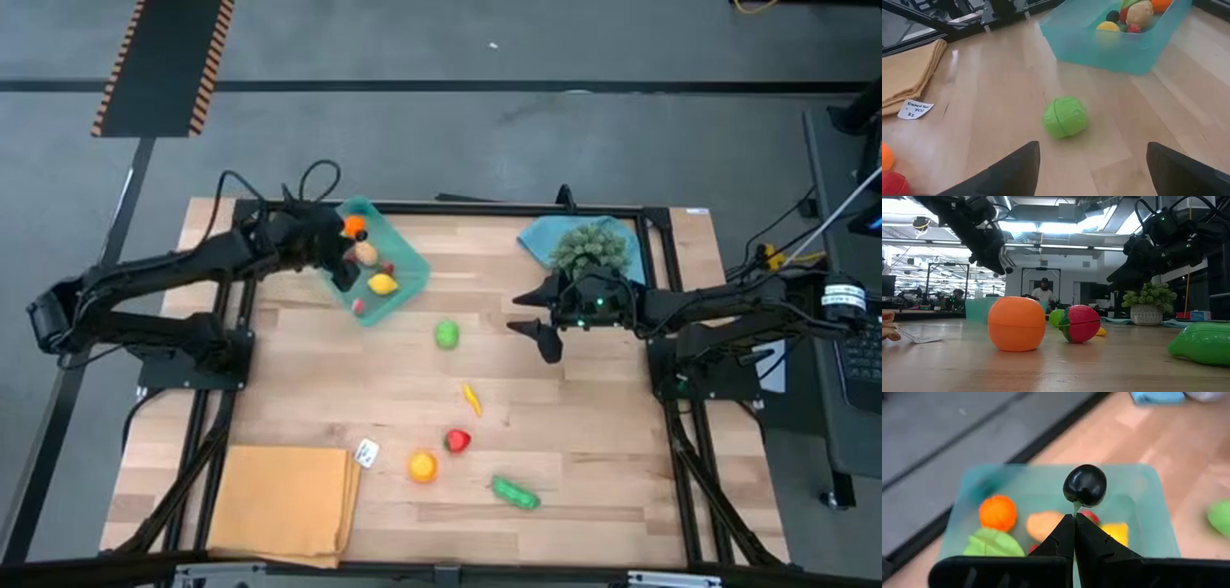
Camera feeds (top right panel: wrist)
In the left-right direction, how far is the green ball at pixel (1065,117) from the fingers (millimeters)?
22 millimeters to the left or so.
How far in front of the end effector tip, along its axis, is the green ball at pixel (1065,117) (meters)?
Approximately 0.127 meters.
